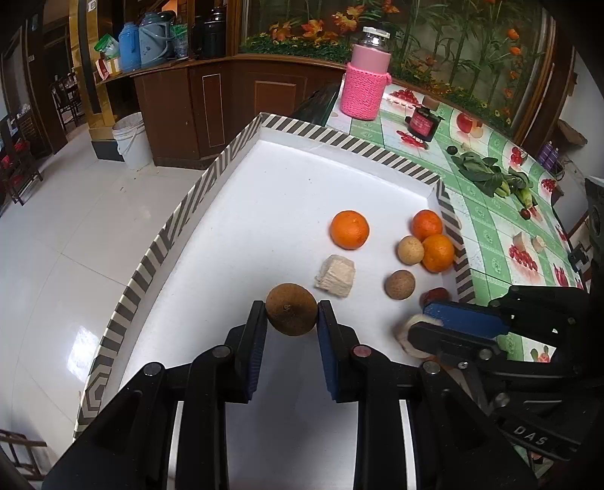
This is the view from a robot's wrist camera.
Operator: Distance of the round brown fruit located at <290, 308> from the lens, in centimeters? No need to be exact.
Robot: About 11 cm.
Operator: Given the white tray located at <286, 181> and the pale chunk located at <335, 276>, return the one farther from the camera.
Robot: The white tray.
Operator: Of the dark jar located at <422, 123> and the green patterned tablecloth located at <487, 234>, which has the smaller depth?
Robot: The green patterned tablecloth.
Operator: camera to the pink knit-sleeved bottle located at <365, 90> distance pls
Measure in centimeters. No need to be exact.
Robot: About 32 cm.
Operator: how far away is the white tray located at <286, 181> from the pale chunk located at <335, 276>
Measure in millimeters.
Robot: About 114 mm.
